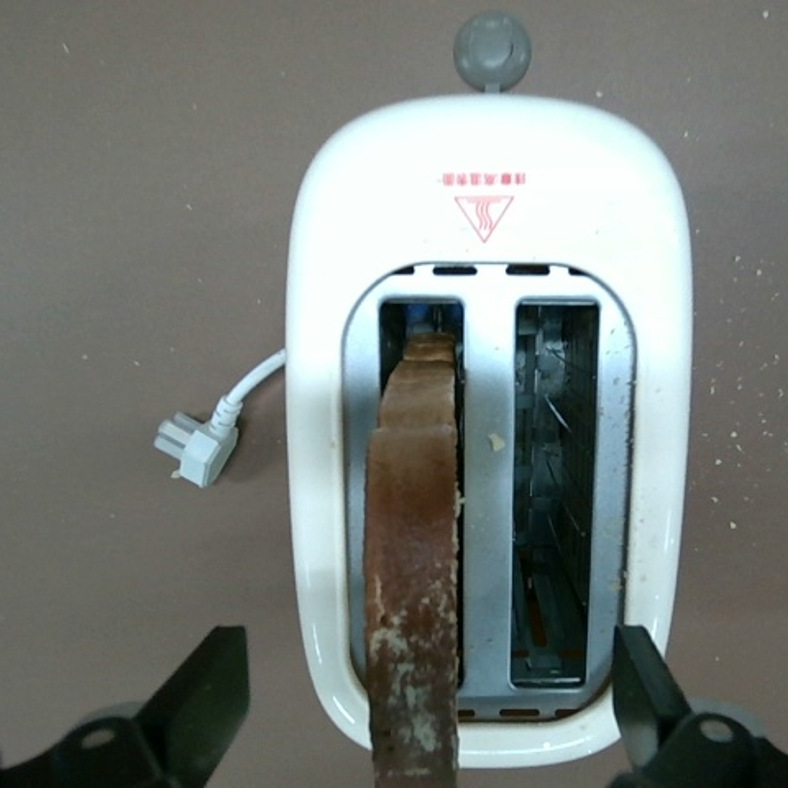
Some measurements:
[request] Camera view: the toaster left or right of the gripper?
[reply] Right
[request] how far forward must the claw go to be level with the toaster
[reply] 0.031 m
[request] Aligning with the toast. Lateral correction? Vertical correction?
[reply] Left by 0.001 m and up by 0.033 m
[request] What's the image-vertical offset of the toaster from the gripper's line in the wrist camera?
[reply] Up by 0.114 m
